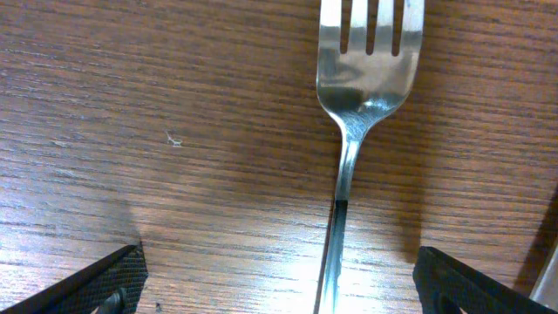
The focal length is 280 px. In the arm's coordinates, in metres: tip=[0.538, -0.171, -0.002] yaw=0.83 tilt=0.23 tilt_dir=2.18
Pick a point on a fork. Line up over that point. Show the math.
Fork: at (363, 81)
Where the gripper would land: (275, 253)
Gap right in the image ≈ 0.025 m
Gap up in the image ≈ 0.058 m
Image right, in the arm's axes = (cos(yaw), sin(yaw)) = (cos(0.83), sin(0.83)) = (0.675, 0.738)
Image up, in the arm's axes = (-sin(yaw), cos(yaw)) = (-0.738, 0.675)
Move = gap right * image right + gap up * image up = 0.025 * (0.675, 0.738) + 0.058 * (-0.738, 0.675) = (-0.026, 0.058) m
New position = tip + move = (0.538, -0.171) + (-0.026, 0.058) = (0.512, -0.113) m
Distance to move = sqrt((-0.026)^2 + 0.058^2) = 0.064 m
Lined up before moving (within 0.02 m)? 0.064 >= 0.02, so no
